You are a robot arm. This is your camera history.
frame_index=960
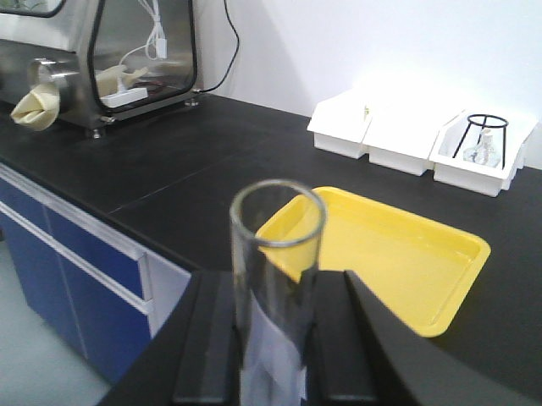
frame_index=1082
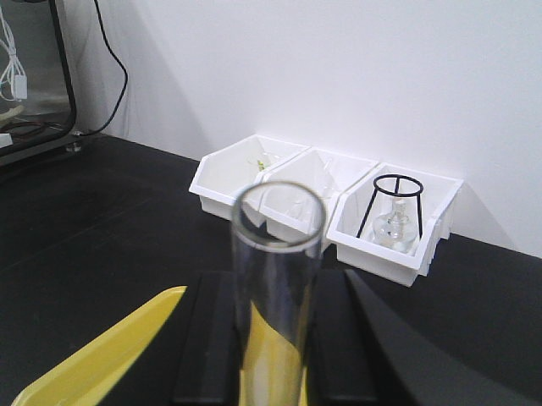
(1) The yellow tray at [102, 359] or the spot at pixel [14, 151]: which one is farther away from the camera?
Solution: The spot at pixel [14, 151]
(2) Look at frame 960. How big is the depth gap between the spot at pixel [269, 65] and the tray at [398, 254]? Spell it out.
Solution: Sixty-seven centimetres
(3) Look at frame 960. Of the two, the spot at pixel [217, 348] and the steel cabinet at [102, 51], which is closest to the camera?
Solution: The spot at pixel [217, 348]
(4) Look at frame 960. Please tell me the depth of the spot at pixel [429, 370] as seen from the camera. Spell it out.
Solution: Seven centimetres
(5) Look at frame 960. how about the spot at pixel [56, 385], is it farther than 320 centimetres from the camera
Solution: Nope
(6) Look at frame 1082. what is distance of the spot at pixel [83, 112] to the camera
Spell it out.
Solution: One hundred thirty-two centimetres
